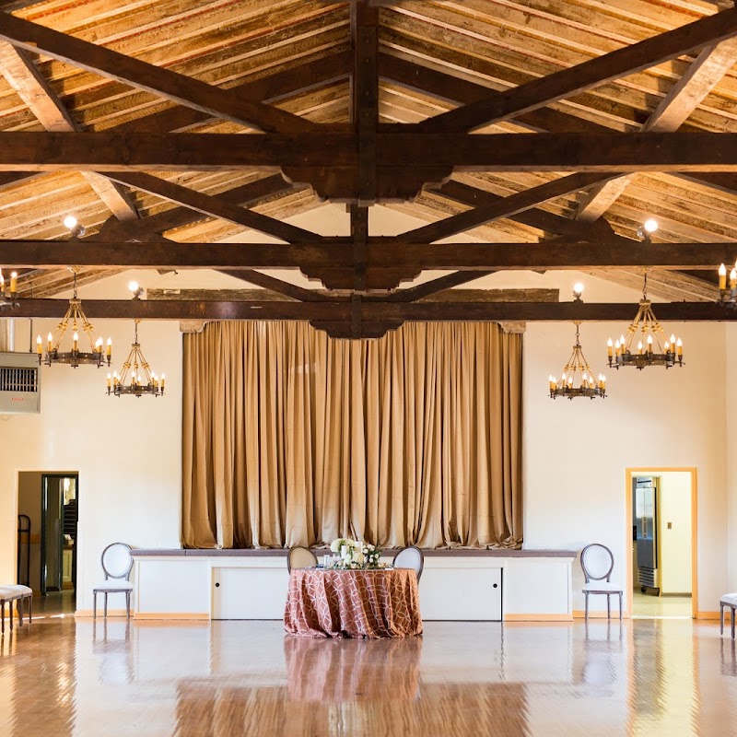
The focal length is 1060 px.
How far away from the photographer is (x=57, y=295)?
1334cm

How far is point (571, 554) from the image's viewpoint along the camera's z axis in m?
13.1

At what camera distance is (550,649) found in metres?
10.7

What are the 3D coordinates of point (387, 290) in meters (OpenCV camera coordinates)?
(0.16, -0.67, 9.07)

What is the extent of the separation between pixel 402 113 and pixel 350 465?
4.80 meters

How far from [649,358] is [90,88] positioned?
491cm

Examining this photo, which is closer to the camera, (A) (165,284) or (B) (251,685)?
(B) (251,685)

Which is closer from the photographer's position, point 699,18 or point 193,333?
point 699,18

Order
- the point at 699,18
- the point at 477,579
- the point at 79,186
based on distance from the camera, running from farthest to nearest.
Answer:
the point at 477,579 > the point at 79,186 > the point at 699,18

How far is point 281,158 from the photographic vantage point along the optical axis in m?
6.46

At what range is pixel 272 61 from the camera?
862cm

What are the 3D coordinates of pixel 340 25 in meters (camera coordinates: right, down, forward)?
(-0.23, -2.76, 8.48)

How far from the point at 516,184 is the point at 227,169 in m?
4.87

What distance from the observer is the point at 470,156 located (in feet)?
21.0

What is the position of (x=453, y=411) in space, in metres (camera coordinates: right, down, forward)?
(1.09, 0.55, 13.56)

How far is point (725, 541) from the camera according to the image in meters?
13.4

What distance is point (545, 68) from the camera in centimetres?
801

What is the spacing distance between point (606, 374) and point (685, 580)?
4.89 meters

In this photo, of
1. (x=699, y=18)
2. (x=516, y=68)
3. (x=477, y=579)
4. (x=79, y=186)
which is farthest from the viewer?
(x=477, y=579)

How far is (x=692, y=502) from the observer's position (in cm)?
1350

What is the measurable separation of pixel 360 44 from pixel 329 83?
2.96 meters

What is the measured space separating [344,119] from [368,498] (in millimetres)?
4941
